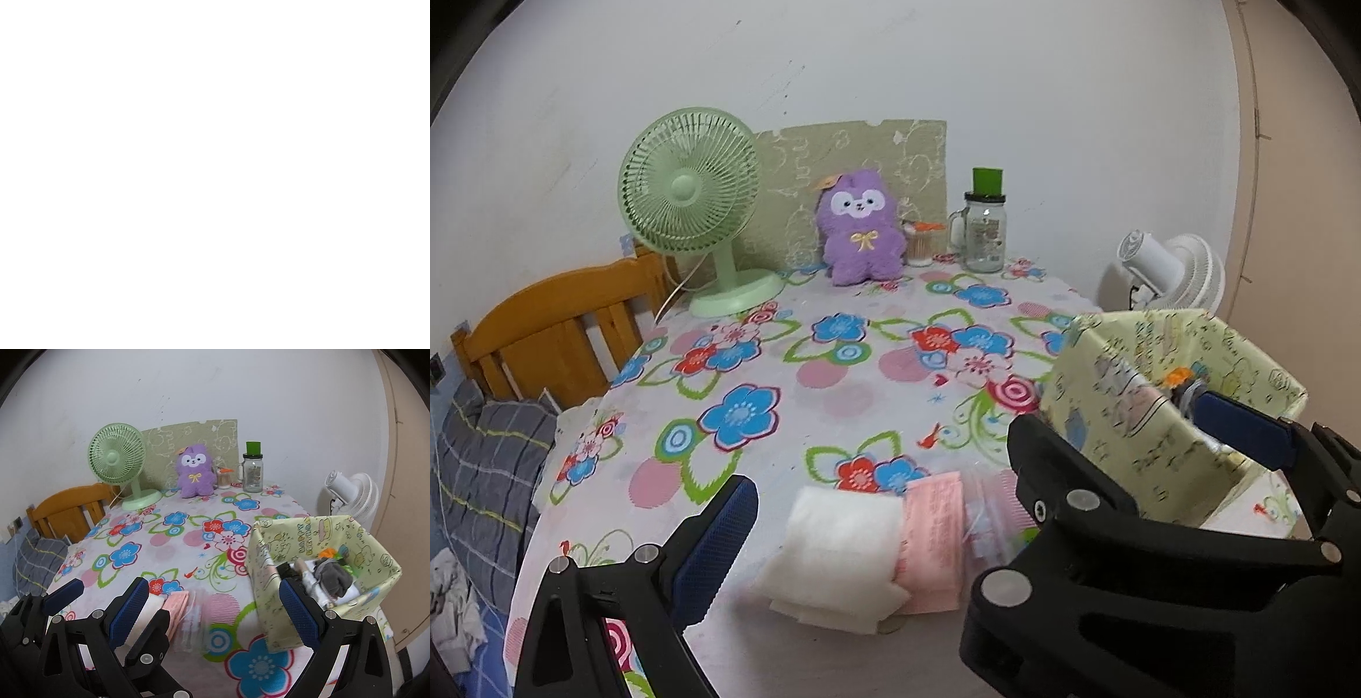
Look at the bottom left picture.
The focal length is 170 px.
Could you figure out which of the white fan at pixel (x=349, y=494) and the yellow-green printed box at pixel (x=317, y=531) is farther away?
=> The white fan
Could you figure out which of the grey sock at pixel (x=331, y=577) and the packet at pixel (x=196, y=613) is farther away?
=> The packet
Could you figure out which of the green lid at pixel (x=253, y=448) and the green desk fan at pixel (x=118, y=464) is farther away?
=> The green lid
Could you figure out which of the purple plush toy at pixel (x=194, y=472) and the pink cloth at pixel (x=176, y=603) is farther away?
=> The purple plush toy
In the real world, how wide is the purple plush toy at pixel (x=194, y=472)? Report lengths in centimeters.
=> 13.3 centimeters
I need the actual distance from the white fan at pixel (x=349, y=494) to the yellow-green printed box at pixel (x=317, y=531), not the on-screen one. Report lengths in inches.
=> 22.0 inches
